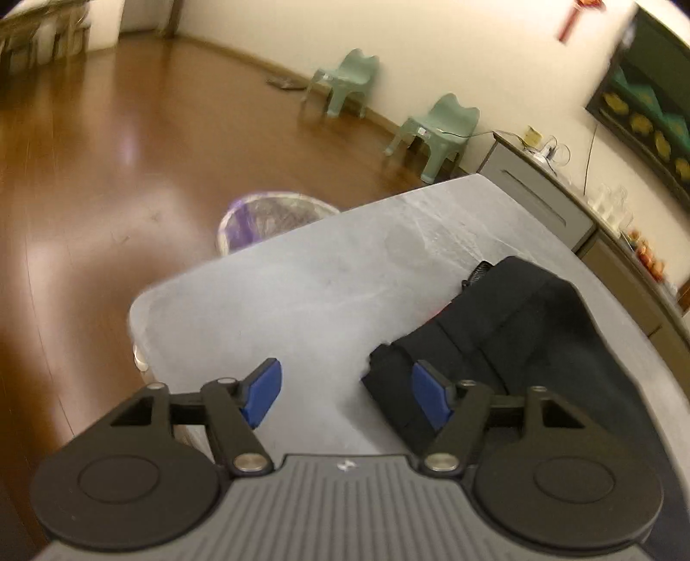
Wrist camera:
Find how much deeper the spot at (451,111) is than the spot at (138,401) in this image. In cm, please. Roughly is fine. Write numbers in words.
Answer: One hundred forty-six centimetres
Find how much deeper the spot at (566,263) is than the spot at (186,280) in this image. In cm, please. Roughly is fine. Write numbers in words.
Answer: Twenty-eight centimetres
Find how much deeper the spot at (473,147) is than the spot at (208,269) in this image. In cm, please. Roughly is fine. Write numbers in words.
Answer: One hundred forty-eight centimetres
